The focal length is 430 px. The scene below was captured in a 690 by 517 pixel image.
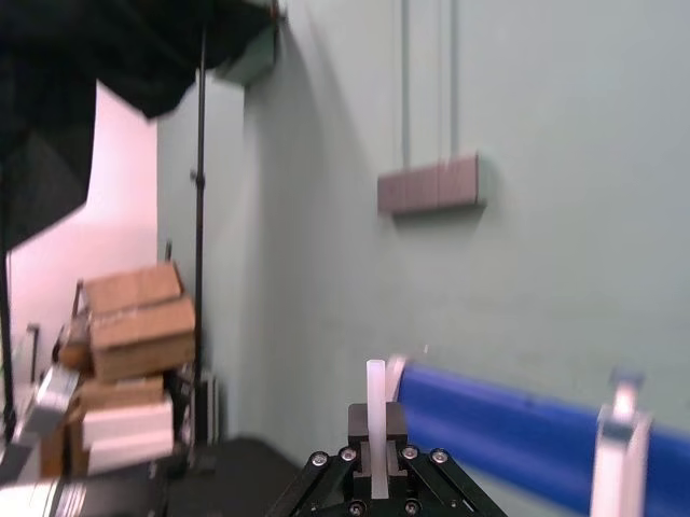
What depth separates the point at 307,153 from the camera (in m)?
1.25

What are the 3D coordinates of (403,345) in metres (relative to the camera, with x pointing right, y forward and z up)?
(0.122, 0.950, -0.179)

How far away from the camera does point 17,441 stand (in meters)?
0.34

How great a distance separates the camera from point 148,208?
8.245 feet

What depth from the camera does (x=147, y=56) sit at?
108.5cm

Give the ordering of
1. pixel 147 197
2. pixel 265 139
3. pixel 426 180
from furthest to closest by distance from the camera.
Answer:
pixel 147 197 → pixel 265 139 → pixel 426 180

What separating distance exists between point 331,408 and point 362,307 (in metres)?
0.32

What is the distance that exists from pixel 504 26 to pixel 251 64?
0.93m

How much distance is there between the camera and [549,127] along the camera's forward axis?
0.69m

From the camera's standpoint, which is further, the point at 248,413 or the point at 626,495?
the point at 248,413

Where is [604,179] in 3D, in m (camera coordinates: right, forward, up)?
(0.378, 0.625, 0.128)

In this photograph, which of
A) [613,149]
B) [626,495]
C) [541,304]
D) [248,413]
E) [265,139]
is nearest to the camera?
[626,495]

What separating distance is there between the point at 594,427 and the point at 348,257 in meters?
0.85

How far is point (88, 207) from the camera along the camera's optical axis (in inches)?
92.10

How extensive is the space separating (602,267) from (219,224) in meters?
1.49

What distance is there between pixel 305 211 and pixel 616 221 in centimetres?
83.5

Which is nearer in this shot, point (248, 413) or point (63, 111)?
point (63, 111)

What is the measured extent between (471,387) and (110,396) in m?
1.67

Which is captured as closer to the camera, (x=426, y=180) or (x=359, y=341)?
(x=426, y=180)

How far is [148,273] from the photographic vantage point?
178.4 centimetres

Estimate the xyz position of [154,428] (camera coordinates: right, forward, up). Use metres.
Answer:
(-0.755, 1.635, -0.633)

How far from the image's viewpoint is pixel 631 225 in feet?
1.96

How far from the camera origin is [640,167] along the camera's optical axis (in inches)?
23.13
